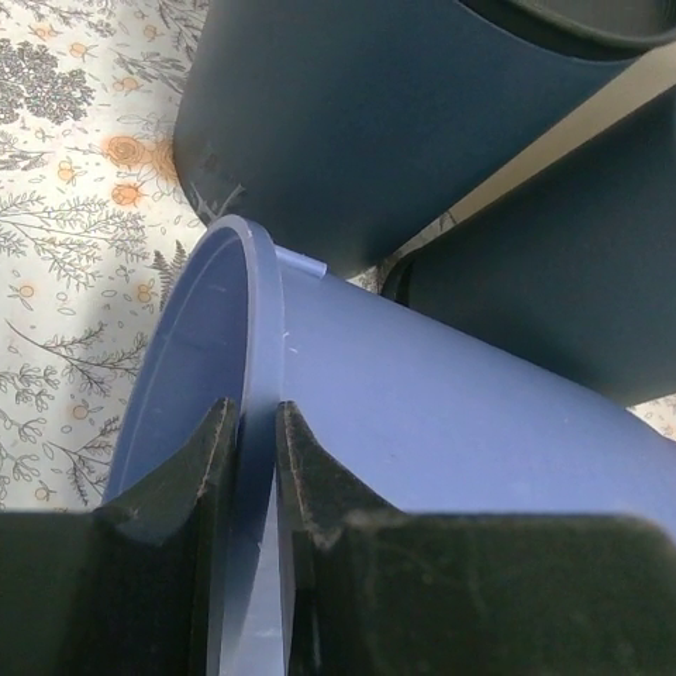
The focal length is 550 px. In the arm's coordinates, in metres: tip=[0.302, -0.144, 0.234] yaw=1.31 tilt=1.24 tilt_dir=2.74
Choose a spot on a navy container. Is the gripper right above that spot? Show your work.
Navy container: pixel (337, 123)
Going straight down, the gripper lands at: (252, 414)
Offset right in the picture ≈ 0.071 m
Offset up in the picture ≈ 0.175 m
Picture right, in the arm's axes = (cos(yaw), sin(yaw)) = (cos(1.31), sin(1.31)) = (0.258, 0.966)
Picture up, in the arm's axes = (-sin(yaw), cos(yaw)) = (-0.966, 0.258)
Move = offset right · picture right + offset up · picture up = 0.071 · (0.258, 0.966) + 0.175 · (-0.966, 0.258) = (-0.151, 0.114) m
New position = tip + move = (0.302, -0.144) + (-0.151, 0.114) = (0.151, -0.030) m
Length of the move = √((-0.151)² + 0.114²) = 0.189 m
Lined up (within 0.02 m)? 0.189 ≥ 0.02, so no
